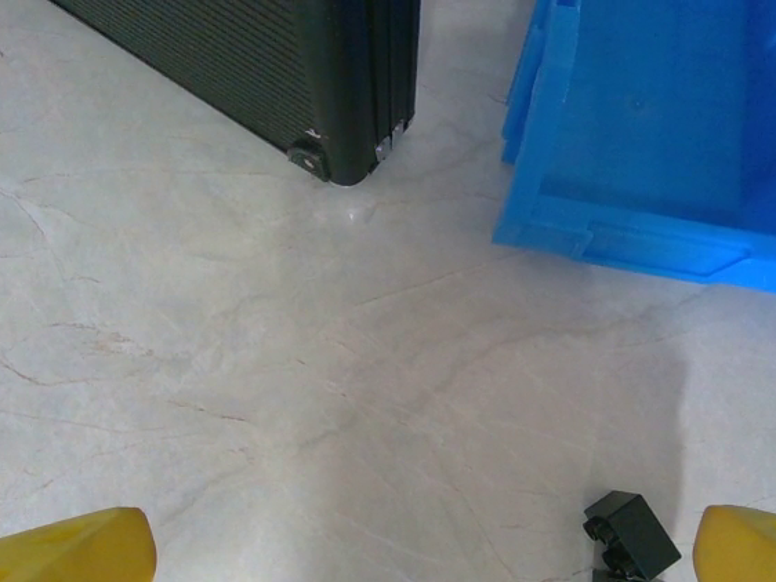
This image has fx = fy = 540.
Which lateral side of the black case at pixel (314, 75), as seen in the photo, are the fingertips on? right
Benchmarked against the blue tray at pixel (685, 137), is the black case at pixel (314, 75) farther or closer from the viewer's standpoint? closer
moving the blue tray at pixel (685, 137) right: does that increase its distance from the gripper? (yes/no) yes
